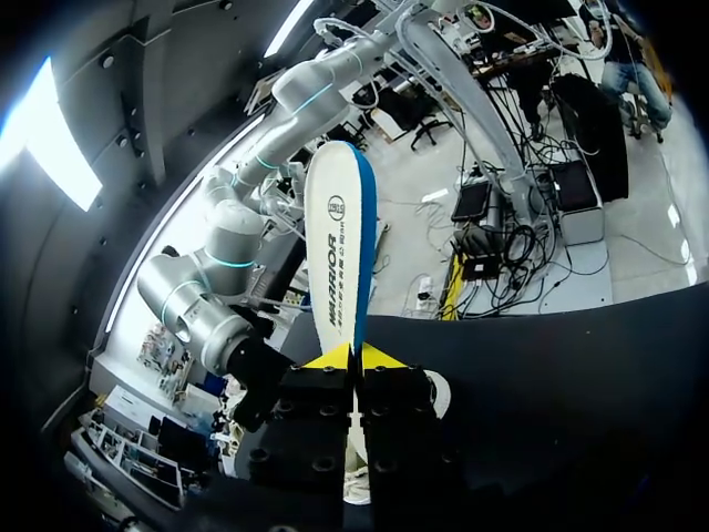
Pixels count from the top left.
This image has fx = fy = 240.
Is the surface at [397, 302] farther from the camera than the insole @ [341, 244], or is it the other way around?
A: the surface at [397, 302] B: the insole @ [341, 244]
A
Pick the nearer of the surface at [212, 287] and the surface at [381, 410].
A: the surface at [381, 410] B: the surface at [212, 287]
A
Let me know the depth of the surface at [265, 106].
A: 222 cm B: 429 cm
B
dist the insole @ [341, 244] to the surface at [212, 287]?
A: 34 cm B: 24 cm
A
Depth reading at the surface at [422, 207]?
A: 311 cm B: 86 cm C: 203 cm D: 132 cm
C
